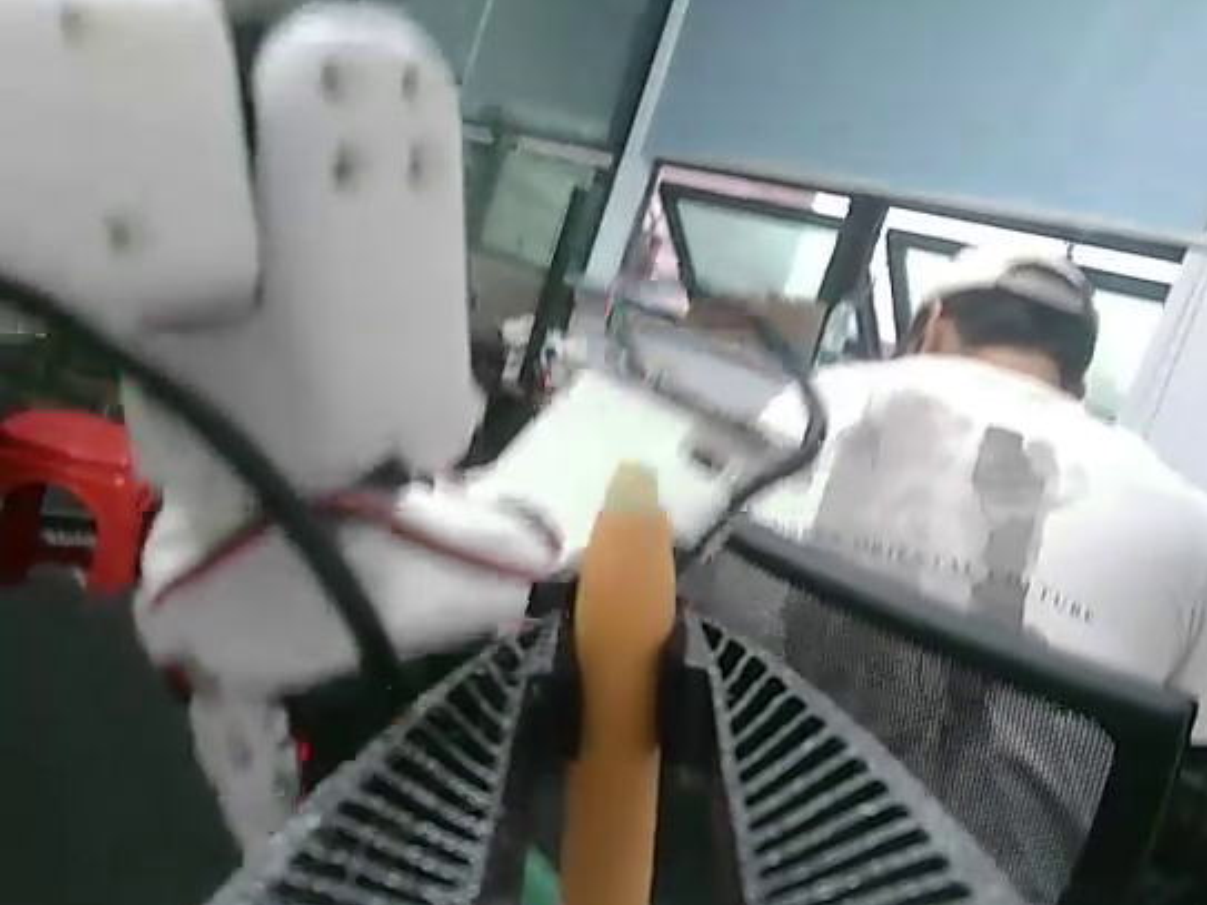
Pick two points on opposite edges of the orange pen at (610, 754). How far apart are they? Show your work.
Real span ≈ 1.1 cm
Opposite edges: (577, 752), (661, 757)
Apparent span = √((661 - 577)² + (757 - 752)²) = 84 px
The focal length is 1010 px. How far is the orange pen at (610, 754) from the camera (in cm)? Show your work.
Depth = focal length · real span / apparent span = 1010 · 1.1 / 84 = 13.2 cm
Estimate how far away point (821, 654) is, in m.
0.692
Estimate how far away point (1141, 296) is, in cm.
176.7
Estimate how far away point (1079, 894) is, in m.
0.573
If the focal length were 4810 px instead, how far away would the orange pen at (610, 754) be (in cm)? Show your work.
Depth = focal length · real span / apparent span = 4810 · 1.1 / 84 = 63.0 cm
